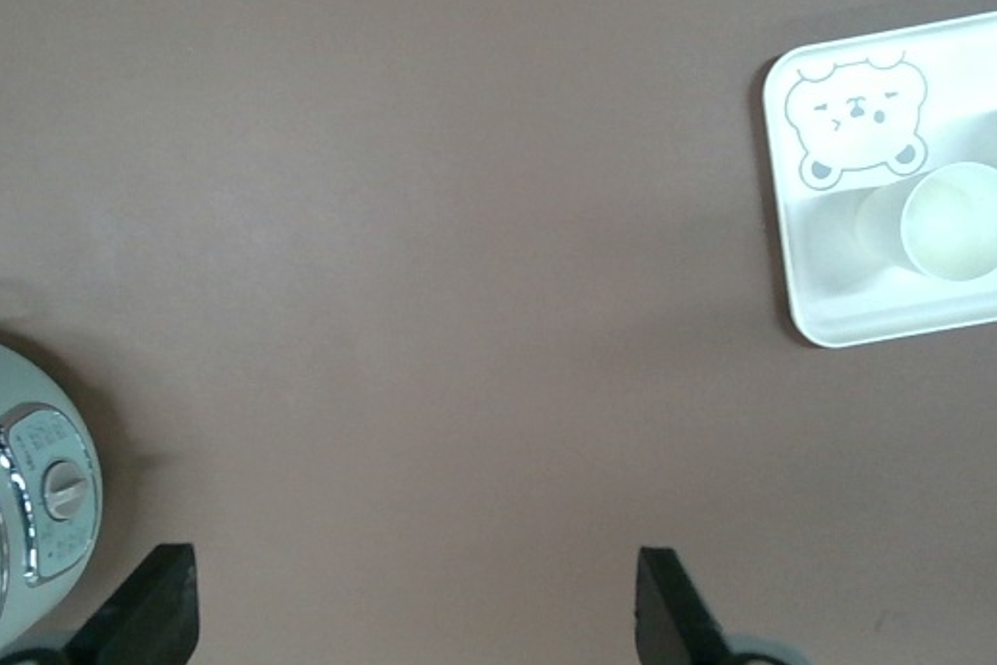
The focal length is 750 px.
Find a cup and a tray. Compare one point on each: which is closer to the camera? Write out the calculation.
Cup: at (953, 222), depth ≈ 47.1 cm
Tray: at (828, 293), depth ≈ 55.7 cm
Depths: 47.1 < 55.7
Closer to the camera: cup
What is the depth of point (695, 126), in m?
0.55
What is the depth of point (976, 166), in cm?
46.9
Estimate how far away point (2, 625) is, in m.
0.48
